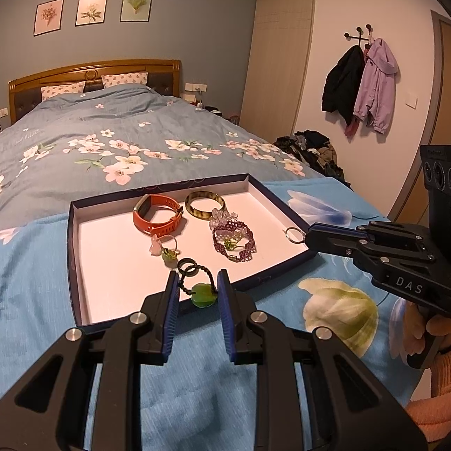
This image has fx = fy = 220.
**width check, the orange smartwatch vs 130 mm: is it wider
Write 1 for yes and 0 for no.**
0

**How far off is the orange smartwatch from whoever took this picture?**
294 mm

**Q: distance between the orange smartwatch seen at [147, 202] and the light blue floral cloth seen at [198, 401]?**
248 mm

